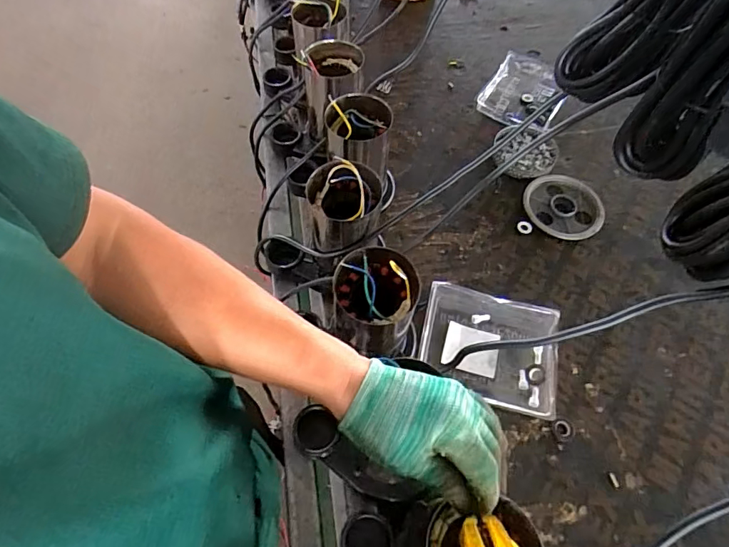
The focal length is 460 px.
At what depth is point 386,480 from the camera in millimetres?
527

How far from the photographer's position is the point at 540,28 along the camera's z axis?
1.005m

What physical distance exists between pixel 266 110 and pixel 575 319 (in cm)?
62.7

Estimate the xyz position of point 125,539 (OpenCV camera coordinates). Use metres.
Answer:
(-0.121, 0.134, 0.243)

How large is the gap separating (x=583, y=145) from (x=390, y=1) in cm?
51.4

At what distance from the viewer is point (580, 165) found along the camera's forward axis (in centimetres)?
81.6

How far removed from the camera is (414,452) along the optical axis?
36.2 centimetres

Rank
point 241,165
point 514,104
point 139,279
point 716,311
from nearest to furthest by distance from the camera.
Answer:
point 139,279, point 716,311, point 514,104, point 241,165

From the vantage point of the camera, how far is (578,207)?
0.745 metres

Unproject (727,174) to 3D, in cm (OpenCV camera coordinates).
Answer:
(22.6, -6.3, 28.8)

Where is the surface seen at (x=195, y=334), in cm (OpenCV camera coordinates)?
(-13.4, 4.7, 36.5)

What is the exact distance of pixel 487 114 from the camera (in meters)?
0.847

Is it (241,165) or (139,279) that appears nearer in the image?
(139,279)

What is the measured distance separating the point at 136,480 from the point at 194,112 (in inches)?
75.51

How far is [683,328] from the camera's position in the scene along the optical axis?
0.658m

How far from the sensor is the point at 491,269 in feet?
2.270

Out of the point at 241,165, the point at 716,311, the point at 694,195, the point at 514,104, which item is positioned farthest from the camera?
the point at 241,165

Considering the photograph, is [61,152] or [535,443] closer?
[61,152]

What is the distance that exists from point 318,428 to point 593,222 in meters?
0.523

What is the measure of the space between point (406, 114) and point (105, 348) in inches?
27.57

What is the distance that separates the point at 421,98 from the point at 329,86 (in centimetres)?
28.1

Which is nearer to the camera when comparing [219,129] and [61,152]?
[61,152]

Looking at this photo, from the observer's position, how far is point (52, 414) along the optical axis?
0.222 metres
